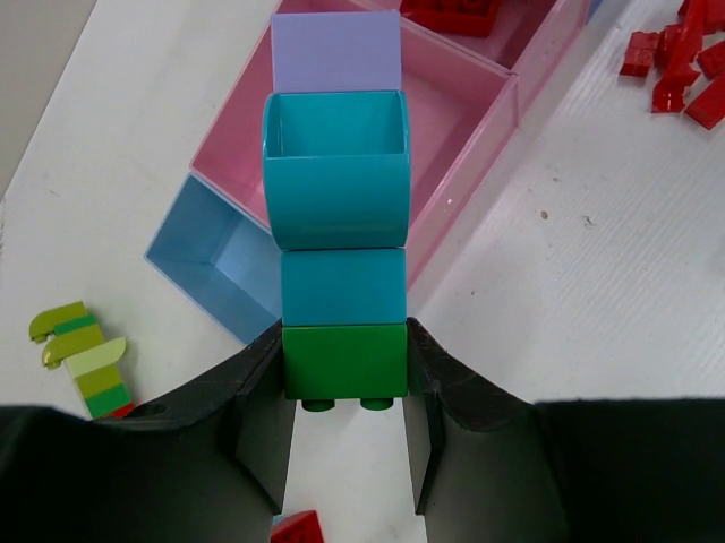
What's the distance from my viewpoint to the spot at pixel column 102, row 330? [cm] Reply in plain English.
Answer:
It's roughly 43.1 cm from the lens.
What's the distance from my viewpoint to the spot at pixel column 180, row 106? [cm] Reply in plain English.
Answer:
It's roughly 40.7 cm from the lens.
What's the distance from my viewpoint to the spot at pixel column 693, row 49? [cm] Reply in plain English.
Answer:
It's roughly 25.3 cm from the lens.
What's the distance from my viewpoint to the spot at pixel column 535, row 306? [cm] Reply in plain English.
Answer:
It's roughly 29.6 cm from the lens.
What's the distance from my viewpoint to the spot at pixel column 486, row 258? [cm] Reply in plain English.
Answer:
It's roughly 30.8 cm from the lens.
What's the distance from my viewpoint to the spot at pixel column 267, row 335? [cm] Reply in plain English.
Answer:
It's roughly 12.4 cm from the lens.
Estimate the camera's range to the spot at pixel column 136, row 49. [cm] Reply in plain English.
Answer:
The depth is 42.8 cm.
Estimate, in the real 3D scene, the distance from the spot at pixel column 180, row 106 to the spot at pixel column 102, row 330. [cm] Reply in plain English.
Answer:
Around 22.9 cm, point to point.
